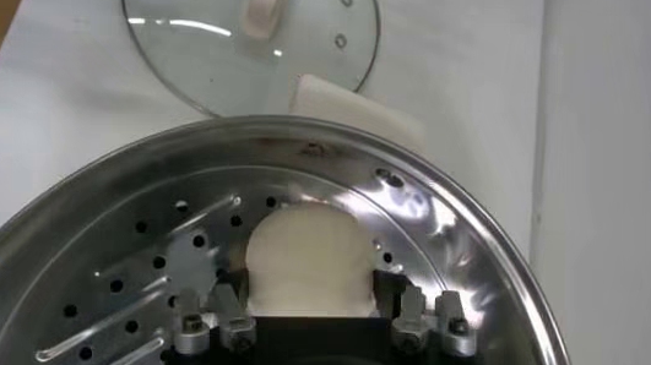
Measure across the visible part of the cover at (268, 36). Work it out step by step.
Actual size ≈ 26.6 cm
Edges: (133, 36), (379, 36)
Size in the image = 379 - 133 = 246 px
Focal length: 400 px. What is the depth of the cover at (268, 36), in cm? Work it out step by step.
Distance = focal length · actual size / size in the image = 400 · 26.6 / 246 = 43.3 cm
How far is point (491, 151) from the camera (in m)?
0.48
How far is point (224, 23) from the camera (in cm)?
42.0
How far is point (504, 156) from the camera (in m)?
0.49
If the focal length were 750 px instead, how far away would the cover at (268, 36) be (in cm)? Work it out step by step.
Distance = focal length · actual size / size in the image = 750 · 26.6 / 246 = 81.1 cm
